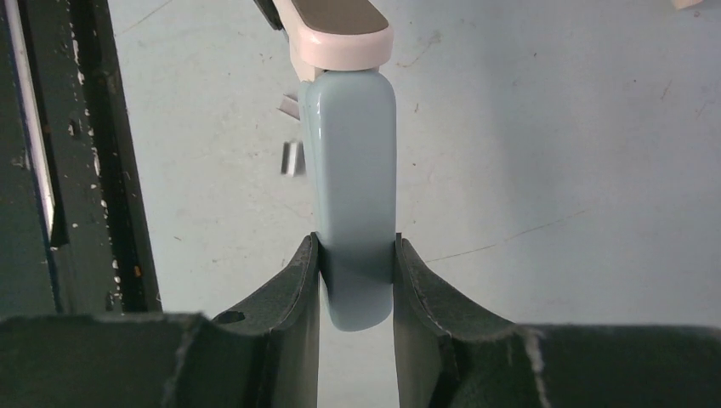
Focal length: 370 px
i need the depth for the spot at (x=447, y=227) About 0.287m.
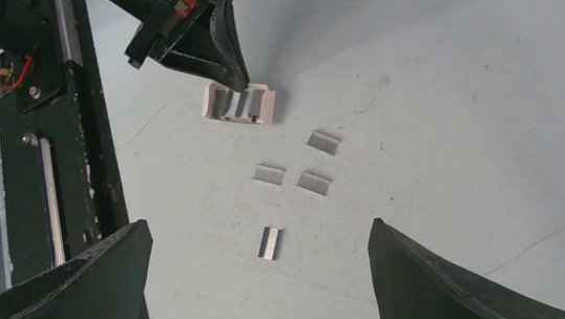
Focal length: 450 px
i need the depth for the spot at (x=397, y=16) About 0.394m.
